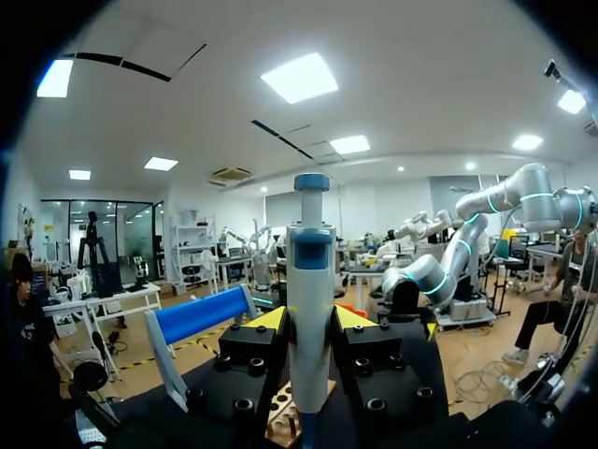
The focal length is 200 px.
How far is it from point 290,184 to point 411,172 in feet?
10.60

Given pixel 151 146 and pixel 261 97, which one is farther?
pixel 151 146

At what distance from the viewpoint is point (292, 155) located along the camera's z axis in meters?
3.54

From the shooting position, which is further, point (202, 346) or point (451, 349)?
point (202, 346)

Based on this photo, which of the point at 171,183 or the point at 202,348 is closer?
the point at 202,348

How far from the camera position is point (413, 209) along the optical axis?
15.659 feet

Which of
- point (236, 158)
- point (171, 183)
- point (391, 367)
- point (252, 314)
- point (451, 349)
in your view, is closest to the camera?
point (391, 367)

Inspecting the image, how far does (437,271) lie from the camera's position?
1.731 feet

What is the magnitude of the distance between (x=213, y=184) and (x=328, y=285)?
523.9 cm

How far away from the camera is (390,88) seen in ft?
5.16

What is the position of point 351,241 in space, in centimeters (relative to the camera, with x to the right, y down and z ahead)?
(101.9, 17.6, 459.5)

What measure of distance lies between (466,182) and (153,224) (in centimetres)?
904.6

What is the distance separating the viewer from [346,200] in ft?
17.90

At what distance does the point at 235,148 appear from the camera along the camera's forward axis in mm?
2936

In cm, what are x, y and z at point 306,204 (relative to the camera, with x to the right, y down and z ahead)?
(-0.1, -1.4, 9.4)

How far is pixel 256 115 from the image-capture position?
2.10 metres

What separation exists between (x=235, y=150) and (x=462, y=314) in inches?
156.44

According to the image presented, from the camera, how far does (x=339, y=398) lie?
0.35 m

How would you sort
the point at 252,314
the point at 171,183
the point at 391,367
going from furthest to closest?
the point at 171,183 > the point at 252,314 > the point at 391,367

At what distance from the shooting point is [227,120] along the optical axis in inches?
81.81

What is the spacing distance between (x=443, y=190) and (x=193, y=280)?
240.95 inches

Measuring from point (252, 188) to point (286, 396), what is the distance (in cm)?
541.4

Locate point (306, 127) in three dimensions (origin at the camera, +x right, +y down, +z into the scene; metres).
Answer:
(-0.021, -1.507, 2.521)
